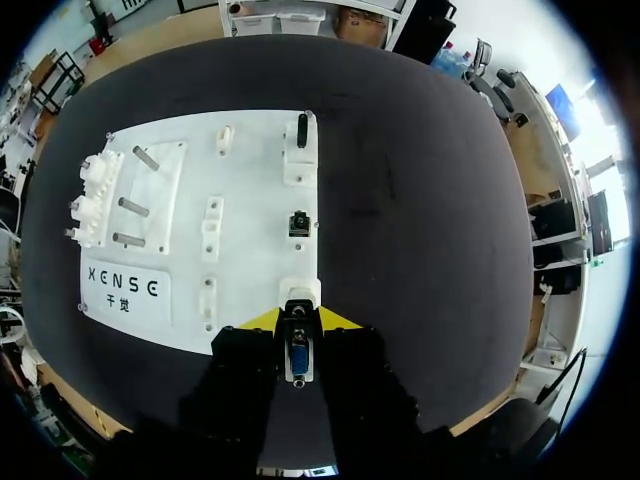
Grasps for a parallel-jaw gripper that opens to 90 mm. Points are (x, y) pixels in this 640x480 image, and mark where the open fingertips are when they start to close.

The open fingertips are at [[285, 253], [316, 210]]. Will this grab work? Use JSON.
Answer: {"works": true}

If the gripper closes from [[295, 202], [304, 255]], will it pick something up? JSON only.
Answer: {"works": true}

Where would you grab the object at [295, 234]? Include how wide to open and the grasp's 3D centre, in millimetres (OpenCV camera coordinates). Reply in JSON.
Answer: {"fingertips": [[275, 228], [321, 227]], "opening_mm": 39, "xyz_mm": [-8, -5, 181]}

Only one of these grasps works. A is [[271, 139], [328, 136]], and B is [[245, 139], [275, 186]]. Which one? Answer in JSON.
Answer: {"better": "A", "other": "misses"}

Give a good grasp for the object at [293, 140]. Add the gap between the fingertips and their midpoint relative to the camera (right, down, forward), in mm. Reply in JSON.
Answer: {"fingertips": [[277, 155], [322, 127]], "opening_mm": 52, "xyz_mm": [-7, -82, 174]}

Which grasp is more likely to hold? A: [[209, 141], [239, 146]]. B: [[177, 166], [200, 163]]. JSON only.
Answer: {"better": "A", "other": "misses"}

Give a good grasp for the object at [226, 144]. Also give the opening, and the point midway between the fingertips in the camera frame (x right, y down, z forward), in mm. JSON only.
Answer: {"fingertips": [[209, 142], [241, 141]], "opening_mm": 35, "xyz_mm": [-84, -93, 188]}

